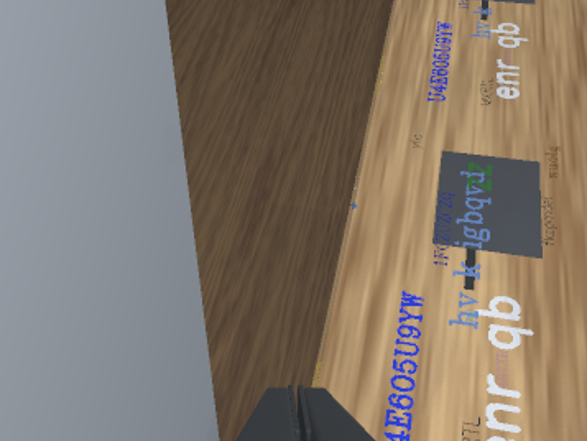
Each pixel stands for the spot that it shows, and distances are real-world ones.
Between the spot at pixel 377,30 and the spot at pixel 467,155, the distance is 161.2 centimetres.
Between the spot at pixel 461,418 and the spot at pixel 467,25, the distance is 24.7 centimetres.
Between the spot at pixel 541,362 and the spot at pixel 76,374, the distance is 38.7 centimetres.
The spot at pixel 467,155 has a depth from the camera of 37.2 centimetres.
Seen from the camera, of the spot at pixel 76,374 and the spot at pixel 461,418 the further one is the spot at pixel 76,374.
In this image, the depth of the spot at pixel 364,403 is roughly 28.1 centimetres.
